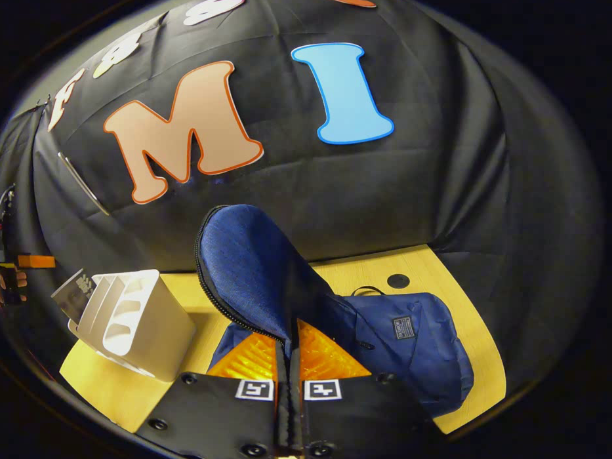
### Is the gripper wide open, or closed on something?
Closed on the blue fabric item

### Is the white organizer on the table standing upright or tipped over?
Standing upright

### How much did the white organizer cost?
Can't tell from the photo

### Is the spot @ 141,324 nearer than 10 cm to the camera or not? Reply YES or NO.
NO

